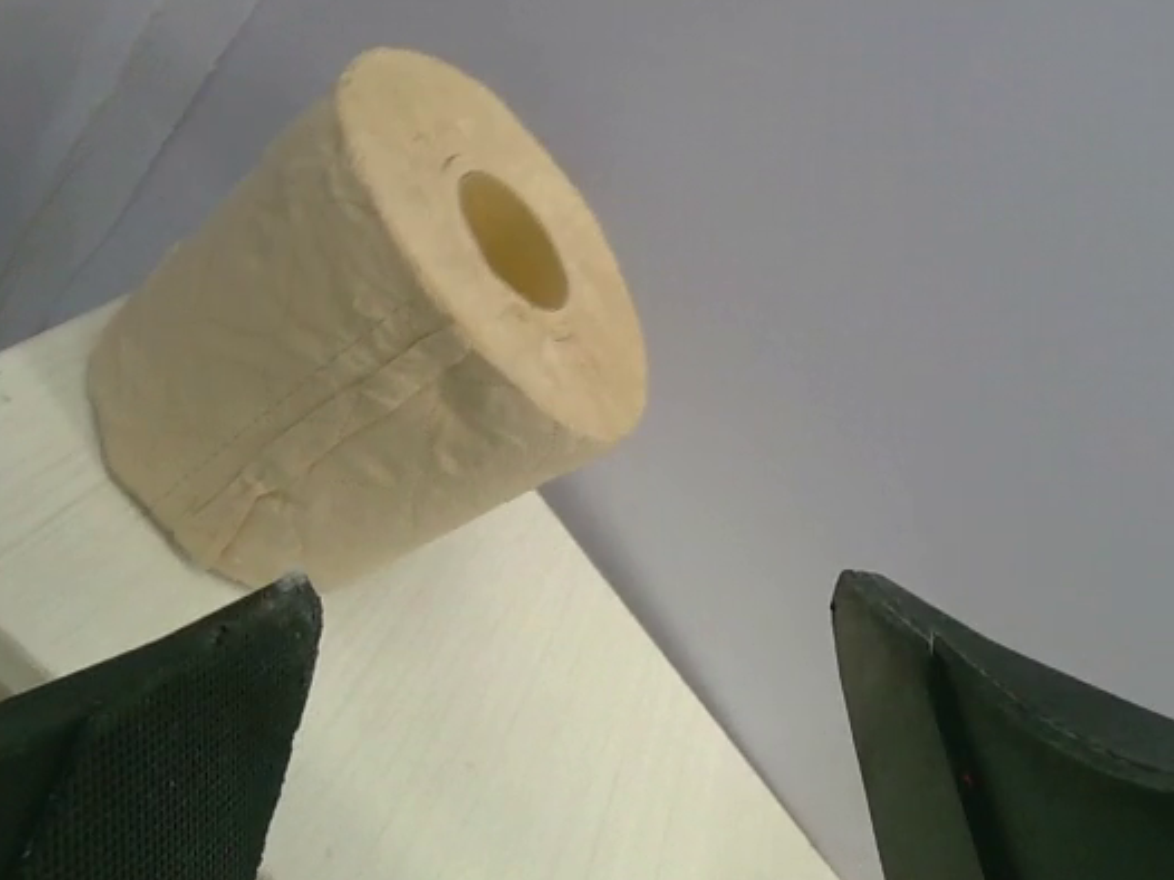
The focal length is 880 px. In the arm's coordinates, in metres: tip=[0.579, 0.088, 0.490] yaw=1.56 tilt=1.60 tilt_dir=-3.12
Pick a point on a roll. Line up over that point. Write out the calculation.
Roll: at (391, 338)
Going straight down, the gripper lands at: (161, 784)
Error right in the picture ~ -0.027 m (as if seen from straight overhead; perspective puts the point's pixel right of the landing spot)
Error up in the picture ~ 0.069 m
Picture right, in the arm's axes = (cos(yaw), sin(yaw)) = (cos(1.56), sin(1.56)) = (0.011, 1.000)
Picture up, in the arm's axes = (-sin(yaw), cos(yaw)) = (-1.000, 0.011)
Move = error right * picture right + error up * picture up = -0.027 * (0.011, 1.000) + 0.069 * (-1.000, 0.011) = (-0.069, -0.026) m
Goal = tip + move = (0.579, 0.088) + (-0.069, -0.026) = (0.510, 0.062) m
Length of the move = sqrt((-0.069)**2 + (-0.026)**2) = 0.074 m
Lined up before moving (within 0.02 m)? 0.074 >= 0.02, so no
